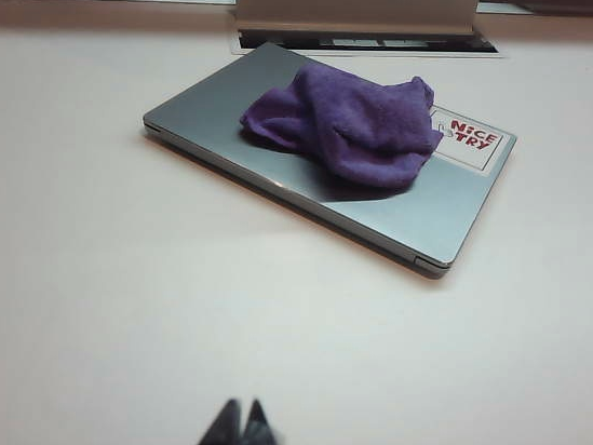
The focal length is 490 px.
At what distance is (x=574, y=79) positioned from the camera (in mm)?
685

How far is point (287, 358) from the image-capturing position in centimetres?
33.8

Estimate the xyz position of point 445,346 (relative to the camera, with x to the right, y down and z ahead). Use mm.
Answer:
(108, 90, 357)

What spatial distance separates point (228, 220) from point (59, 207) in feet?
0.47

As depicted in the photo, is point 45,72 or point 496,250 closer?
point 496,250

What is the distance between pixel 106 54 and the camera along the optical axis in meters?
0.61

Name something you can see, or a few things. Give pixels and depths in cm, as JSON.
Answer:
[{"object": "laptop", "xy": [391, 216], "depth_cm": 41.8}, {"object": "rag", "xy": [353, 124], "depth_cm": 41.7}]

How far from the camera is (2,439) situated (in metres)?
0.28

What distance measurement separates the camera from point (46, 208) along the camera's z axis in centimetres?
41.6

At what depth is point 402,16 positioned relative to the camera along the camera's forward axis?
75.9 cm

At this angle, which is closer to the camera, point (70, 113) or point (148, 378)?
point (148, 378)

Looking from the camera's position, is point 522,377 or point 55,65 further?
point 55,65

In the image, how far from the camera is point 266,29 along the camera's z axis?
716 mm

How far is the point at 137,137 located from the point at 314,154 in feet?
0.60

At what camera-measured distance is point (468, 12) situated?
0.77 m

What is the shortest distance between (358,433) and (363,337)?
69 mm

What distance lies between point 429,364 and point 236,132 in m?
0.28

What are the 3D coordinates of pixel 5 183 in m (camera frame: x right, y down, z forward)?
(-0.257, -0.035, 0.434)
